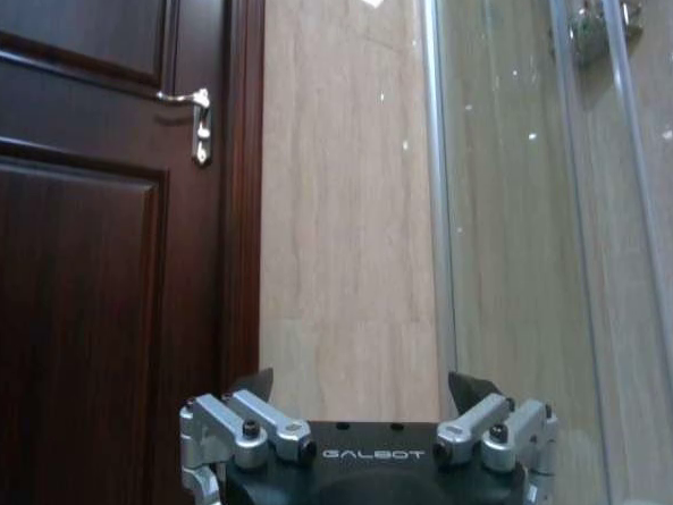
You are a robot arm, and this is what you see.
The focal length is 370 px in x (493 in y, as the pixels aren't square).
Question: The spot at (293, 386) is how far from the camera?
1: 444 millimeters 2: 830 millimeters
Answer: 2: 830 millimeters

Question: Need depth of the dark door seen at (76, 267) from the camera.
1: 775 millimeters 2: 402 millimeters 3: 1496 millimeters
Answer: 1: 775 millimeters

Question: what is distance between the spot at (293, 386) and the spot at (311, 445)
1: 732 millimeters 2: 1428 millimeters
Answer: 1: 732 millimeters

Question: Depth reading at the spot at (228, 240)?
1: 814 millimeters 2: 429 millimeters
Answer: 1: 814 millimeters

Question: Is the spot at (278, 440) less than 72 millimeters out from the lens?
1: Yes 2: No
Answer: 2: No

